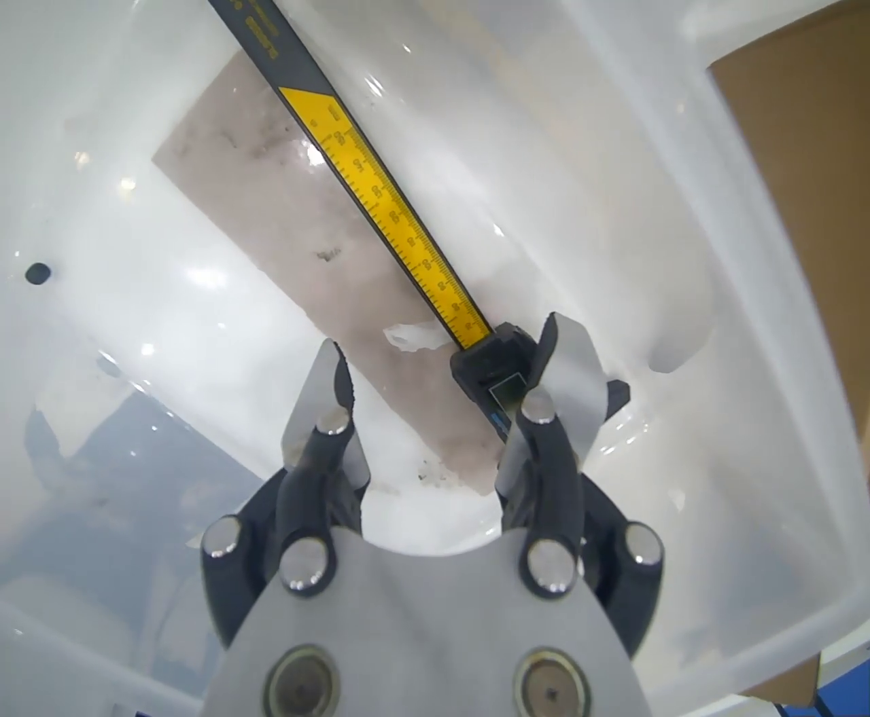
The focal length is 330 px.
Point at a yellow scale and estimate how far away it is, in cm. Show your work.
Pixel: (336, 135)
Edges: (304, 90), (481, 339)
Size in pixels = √((481 - 304)² + (339 - 90)²) = 305 px
Actual size ≈ 10.3 cm
Depth = focal length · actual size / size in pixels = 330 · 10.3 / 305 = 11.1 cm
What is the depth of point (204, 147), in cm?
11.0
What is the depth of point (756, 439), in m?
0.172
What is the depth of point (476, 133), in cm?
11.1
